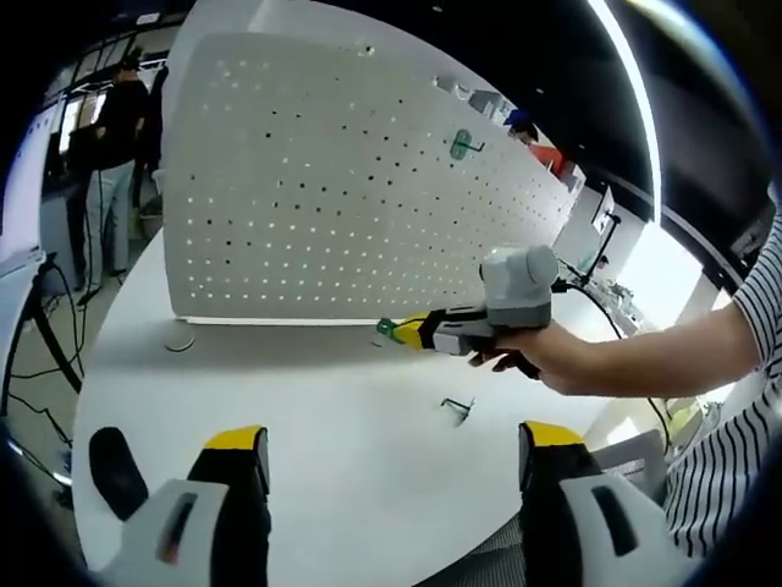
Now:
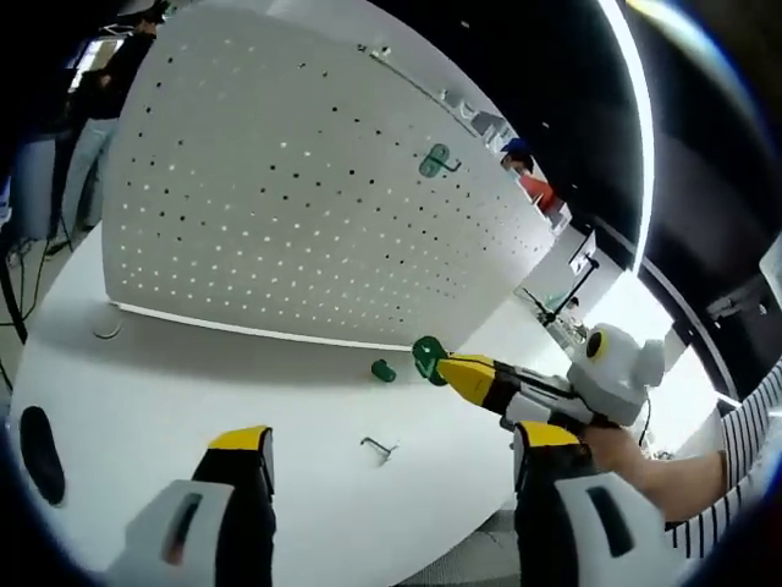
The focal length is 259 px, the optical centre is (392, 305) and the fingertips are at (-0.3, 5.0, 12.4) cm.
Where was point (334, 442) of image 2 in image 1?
[410, 408]
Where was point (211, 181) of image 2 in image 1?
[255, 189]
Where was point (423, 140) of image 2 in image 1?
[448, 127]
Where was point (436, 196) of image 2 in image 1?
[467, 175]
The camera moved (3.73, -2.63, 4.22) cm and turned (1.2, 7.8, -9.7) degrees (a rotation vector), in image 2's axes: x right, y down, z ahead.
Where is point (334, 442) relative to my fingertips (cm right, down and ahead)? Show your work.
In image 1: (410, 408)
Lens distortion: too large to triangulate
Estimated depth: about 28.6 cm
Right of the camera: about -7.3 cm
Down from the camera: about 17.0 cm
Offset = (right, down, depth) - fingertips = (-7.3, 17.0, 28.6) - (-0.3, 5.0, 12.4) = (-7.0, 12.0, 16.2) cm
Between the fingers? no
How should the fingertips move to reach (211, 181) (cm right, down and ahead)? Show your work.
In image 1: (255, 189)
Lens distortion: too large to triangulate
Estimated depth: about 18.3 cm
Right of the camera: about -17.4 cm
Down from the camera: about -12.0 cm
Offset = (right, down, depth) - fingertips = (-17.4, -12.0, 18.3) - (-0.3, 5.0, 12.4) = (-17.1, -17.0, 5.9) cm
Between the fingers? no
